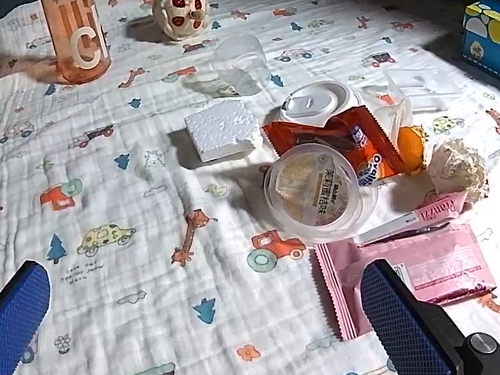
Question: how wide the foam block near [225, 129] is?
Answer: 6.3 cm

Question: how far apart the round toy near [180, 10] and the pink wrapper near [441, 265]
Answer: 46.2 cm

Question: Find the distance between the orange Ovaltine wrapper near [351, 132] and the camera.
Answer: 26.2 cm

